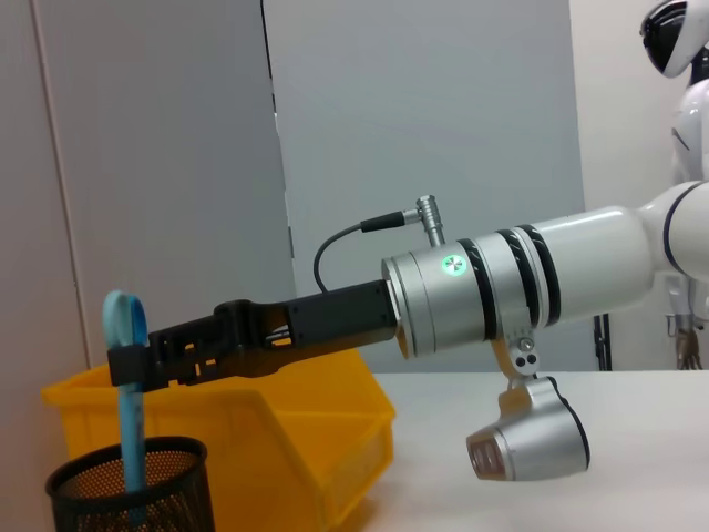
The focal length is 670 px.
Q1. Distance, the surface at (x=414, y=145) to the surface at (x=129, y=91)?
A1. 40.6 cm

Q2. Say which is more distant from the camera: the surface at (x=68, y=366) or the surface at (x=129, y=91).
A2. the surface at (x=129, y=91)

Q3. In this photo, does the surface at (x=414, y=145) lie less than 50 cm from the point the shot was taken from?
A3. no

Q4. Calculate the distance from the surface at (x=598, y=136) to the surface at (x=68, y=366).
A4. 235.2 cm

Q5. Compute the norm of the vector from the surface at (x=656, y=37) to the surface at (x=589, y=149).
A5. 63.6 cm

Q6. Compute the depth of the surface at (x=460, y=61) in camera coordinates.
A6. 89.2 cm

